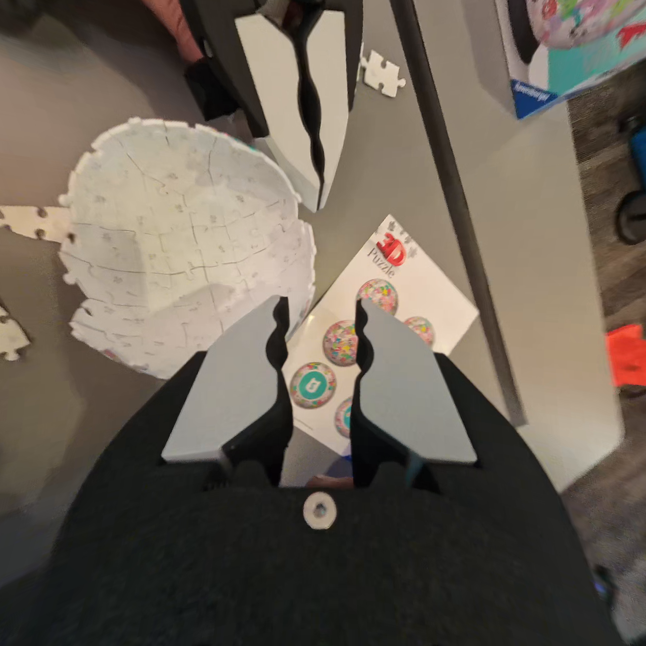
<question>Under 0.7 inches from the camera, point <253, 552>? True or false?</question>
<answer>false</answer>
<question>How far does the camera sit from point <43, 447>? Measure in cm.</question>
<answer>20.1</answer>
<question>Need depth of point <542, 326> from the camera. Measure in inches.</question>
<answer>12.9</answer>
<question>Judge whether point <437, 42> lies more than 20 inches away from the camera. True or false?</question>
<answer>false</answer>
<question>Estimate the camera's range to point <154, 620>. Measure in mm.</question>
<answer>38</answer>
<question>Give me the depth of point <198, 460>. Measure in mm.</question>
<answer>61</answer>
